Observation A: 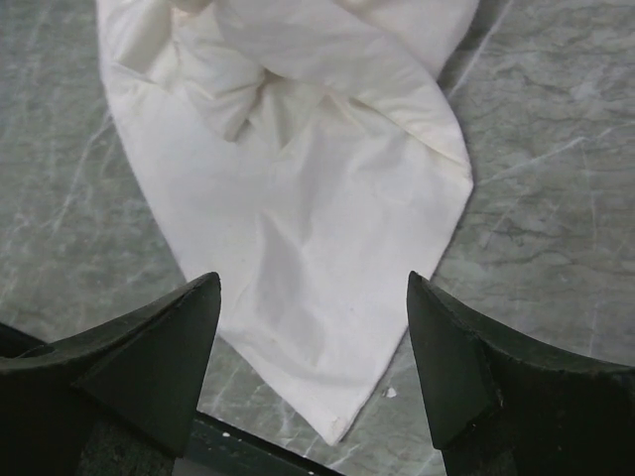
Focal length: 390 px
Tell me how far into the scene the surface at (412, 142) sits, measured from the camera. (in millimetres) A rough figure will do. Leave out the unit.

274

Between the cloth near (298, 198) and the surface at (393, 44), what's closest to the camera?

surface at (393, 44)

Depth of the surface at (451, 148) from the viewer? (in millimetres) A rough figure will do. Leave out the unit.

262

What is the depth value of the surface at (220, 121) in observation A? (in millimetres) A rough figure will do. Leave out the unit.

320

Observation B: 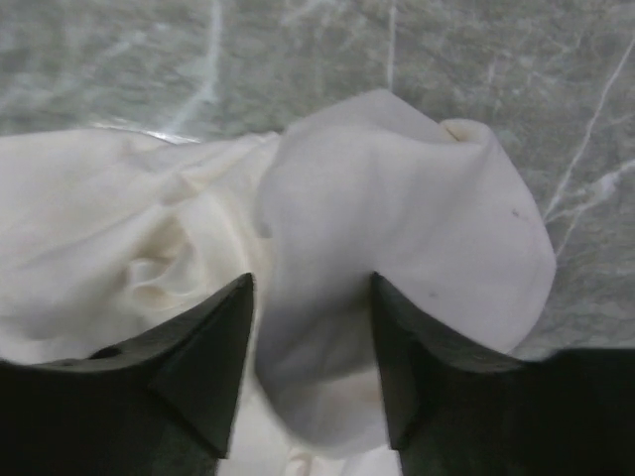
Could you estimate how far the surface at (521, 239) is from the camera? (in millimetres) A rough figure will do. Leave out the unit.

196

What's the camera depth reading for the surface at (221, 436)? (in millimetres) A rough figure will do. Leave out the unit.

102

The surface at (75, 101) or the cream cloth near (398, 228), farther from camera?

surface at (75, 101)

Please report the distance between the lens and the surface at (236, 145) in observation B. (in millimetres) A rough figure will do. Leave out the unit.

226

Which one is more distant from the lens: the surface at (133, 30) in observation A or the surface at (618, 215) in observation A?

surface at (133, 30) in observation A

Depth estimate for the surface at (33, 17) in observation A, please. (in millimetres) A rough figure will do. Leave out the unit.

418

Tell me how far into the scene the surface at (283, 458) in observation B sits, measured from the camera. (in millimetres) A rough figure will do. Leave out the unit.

268

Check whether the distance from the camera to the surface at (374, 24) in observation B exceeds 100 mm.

Yep

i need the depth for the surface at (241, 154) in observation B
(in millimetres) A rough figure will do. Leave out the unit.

221

